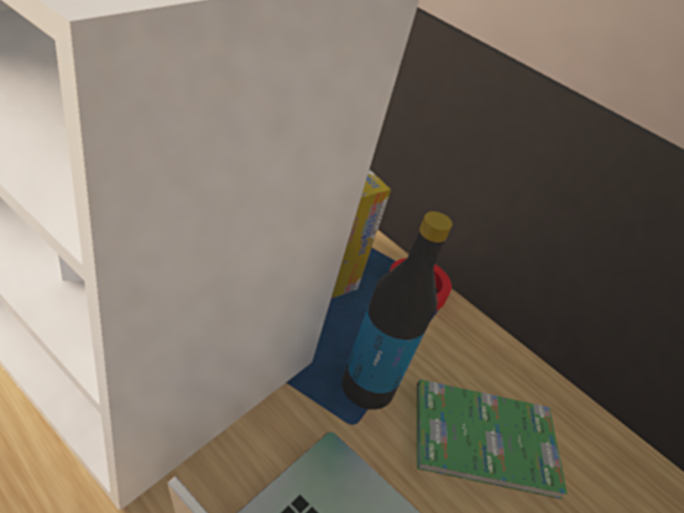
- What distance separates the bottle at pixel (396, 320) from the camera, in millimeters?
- About 664 millimetres
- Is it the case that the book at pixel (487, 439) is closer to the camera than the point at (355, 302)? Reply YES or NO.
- YES
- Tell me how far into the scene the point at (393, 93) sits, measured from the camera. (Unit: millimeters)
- About 1363 millimetres
